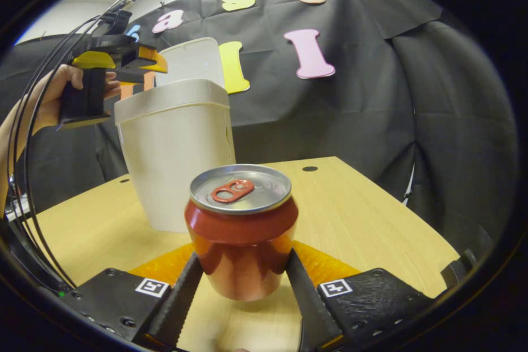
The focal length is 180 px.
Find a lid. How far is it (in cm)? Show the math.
Pixel: (235, 189)
Edges: (190, 189), (290, 189)
Apparent size = 290 - 190 = 100 px
Physical size ≈ 5.4 cm
Depth = focal length × physical size / apparent size = 180 × 5.4 / 100 = 9.7 cm
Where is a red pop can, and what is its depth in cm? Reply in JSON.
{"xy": [240, 214], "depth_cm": 7.8}
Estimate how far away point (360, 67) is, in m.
0.55
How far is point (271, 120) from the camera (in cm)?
73.1
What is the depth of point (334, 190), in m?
0.41
